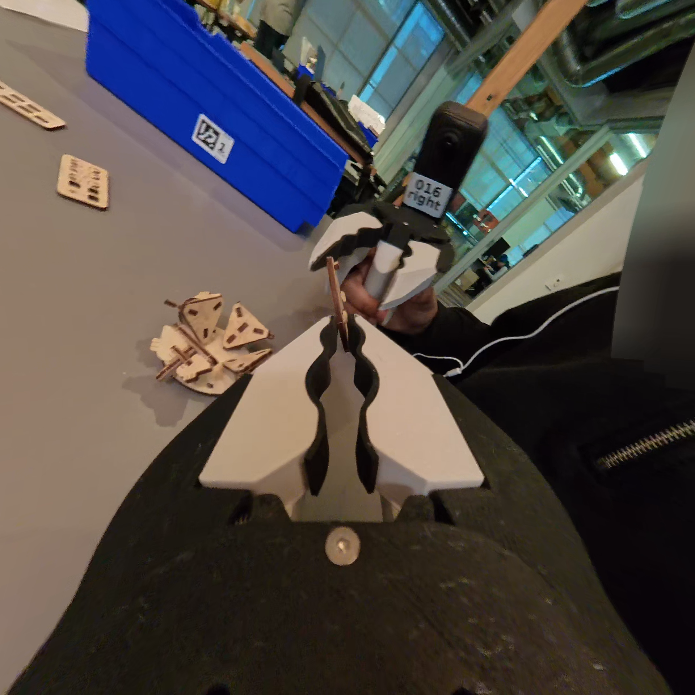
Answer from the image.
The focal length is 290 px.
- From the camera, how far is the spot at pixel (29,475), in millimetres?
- 102 millimetres.
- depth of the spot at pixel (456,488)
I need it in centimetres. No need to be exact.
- 6 centimetres.
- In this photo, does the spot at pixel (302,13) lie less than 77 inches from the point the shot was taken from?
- No.
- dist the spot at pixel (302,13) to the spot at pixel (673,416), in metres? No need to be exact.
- 6.97 metres.
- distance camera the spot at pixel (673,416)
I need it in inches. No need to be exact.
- 7 inches.
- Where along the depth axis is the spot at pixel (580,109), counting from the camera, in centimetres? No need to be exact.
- 313 centimetres.
